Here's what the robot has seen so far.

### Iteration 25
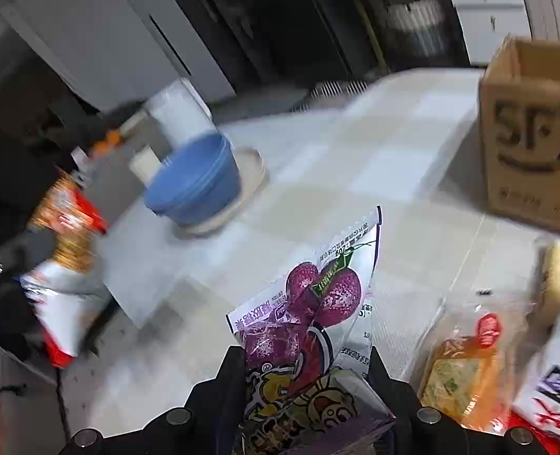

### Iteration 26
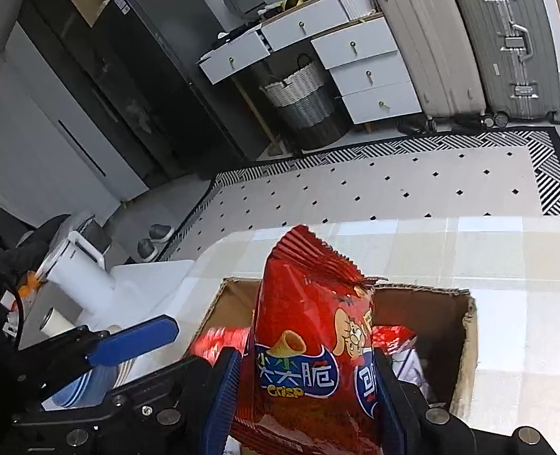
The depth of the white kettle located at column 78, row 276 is 0.91 m.
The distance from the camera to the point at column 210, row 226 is 2.12 m.
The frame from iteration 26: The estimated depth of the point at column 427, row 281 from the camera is 0.30 m.
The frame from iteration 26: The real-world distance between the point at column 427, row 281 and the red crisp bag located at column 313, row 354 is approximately 0.25 m.
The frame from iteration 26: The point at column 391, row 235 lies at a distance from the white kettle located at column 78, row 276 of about 0.98 m.
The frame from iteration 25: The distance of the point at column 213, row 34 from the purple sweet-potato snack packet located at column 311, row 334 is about 3.16 m.
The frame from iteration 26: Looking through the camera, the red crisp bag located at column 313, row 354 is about 0.10 m away.
